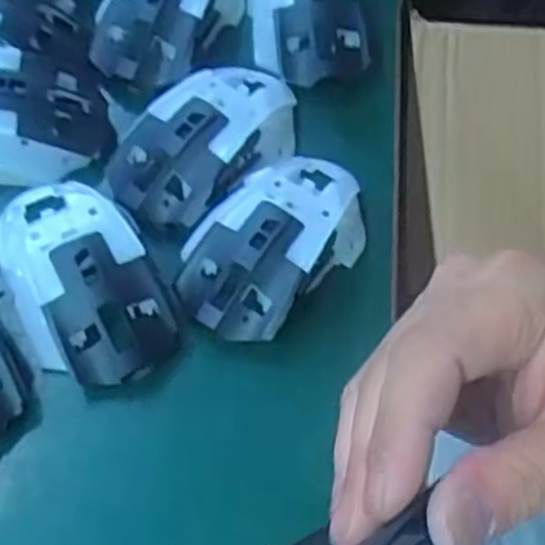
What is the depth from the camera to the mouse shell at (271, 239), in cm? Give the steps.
Edges: (194, 320), (352, 175)
True span across the line of sight ≈ 10.7 cm
Apparent span = √((352 - 194)² + (320 - 175)²) = 214 px
Focal length ≈ 800 px
Distance = focal length × true span / apparent span = 800 × 10.7 / 214 = 40.0 cm
